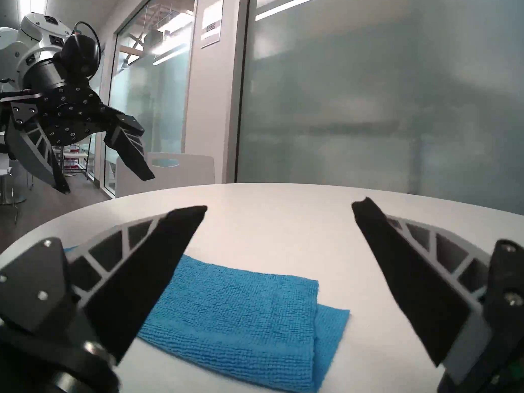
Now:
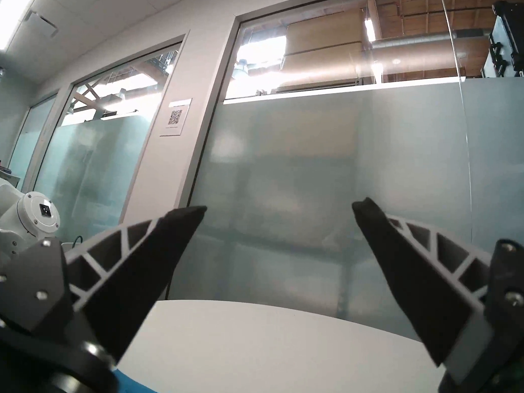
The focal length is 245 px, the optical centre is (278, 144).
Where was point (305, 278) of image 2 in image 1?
[369, 160]
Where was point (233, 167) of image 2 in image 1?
[277, 60]
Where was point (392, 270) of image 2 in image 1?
on the gripper
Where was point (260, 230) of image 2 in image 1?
[315, 119]
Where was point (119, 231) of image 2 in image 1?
on the gripper
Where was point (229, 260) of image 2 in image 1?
[287, 155]
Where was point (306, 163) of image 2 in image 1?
[358, 33]
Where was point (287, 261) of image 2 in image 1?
[347, 145]
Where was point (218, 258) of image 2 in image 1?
[277, 154]
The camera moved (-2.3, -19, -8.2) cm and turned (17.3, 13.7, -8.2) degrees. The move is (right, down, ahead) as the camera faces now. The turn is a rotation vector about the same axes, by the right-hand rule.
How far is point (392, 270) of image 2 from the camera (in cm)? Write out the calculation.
Match in image 1: it moves with the camera, so can't triangulate
Depth ~ 8.0 cm
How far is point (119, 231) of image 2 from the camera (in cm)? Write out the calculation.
Match in image 1: it moves with the camera, so can't triangulate
Depth ~ 7.5 cm
